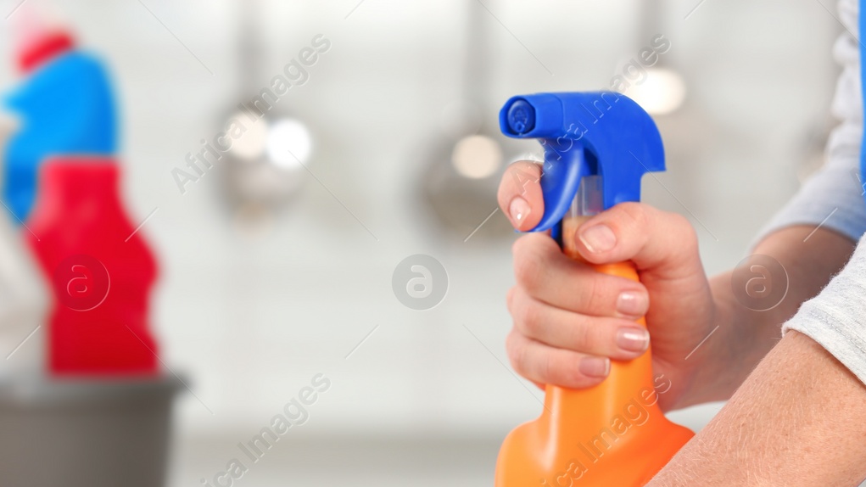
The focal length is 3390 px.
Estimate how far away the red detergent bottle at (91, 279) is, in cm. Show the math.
Edges: (76, 156), (112, 375)
Real span ~ 18.6 cm
Apparent span = sqrt((112 - 76)**2 + (375 - 156)**2) = 222 px
Distance = focal length * real span / apparent span = 3390 * 18.6 / 222 = 284.0 cm
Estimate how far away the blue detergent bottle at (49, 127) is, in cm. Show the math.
Edges: (87, 52), (20, 222)
Real span ~ 15.6 cm
Apparent span = sqrt((87 - 20)**2 + (222 - 52)**2) = 183 px
Distance = focal length * real span / apparent span = 3390 * 15.6 / 183 = 289.0 cm
